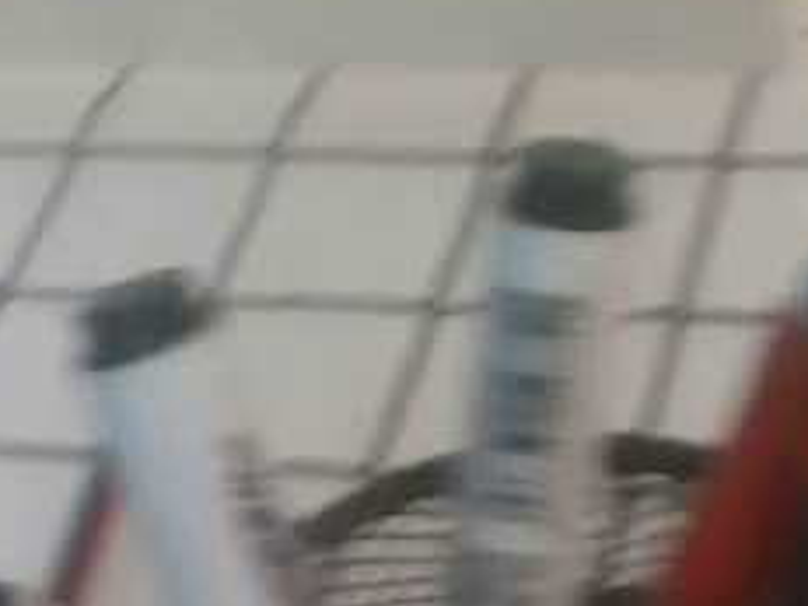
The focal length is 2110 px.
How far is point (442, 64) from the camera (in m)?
0.448
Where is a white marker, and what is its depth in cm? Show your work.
Position in the image: (519, 583)
Endpoints: (453, 577), (584, 595)
Size in pixels = sqrt((584 - 453)^2 + (595 - 577)^2) = 132 px
Physical size ≈ 1.5 cm
Distance = focal length * physical size / size in pixels = 2110 * 1.5 / 132 = 24.0 cm
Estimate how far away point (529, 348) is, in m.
0.215
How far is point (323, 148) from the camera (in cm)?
44.3
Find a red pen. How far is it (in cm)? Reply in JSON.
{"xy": [736, 541], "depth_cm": 21.2}
